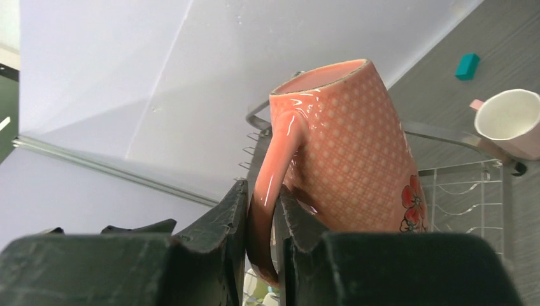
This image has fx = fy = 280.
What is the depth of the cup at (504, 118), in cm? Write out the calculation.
True size ≈ 8.9 cm
Edge pixels: (504, 91), (504, 150)
Size in pixels = 150 - 91 = 59 px
Distance from the camera = focal length × true size / size in pixels = 280 × 8.9 / 59 = 42.2 cm
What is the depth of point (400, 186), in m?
0.134
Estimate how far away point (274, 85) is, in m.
0.831
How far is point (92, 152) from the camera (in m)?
1.003
